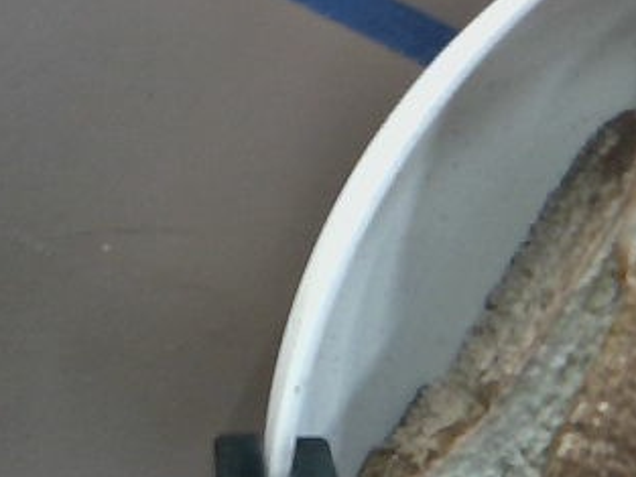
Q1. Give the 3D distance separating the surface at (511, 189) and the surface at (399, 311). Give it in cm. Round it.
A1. 3 centimetres or so.

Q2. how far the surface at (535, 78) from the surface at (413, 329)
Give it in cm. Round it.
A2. Roughly 5 centimetres in a straight line.

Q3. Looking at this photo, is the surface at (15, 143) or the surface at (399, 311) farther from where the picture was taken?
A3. The surface at (15, 143) sits farther back.

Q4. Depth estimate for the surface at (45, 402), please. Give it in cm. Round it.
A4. Looks like 22 centimetres.

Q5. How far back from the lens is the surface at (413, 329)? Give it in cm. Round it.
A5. I'd estimate 18 centimetres.

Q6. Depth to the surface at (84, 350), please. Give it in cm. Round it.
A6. Somewhere near 22 centimetres.

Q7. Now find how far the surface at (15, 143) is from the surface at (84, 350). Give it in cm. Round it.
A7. Looks like 5 centimetres.

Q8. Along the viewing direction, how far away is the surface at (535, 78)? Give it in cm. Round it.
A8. The depth is 17 centimetres.

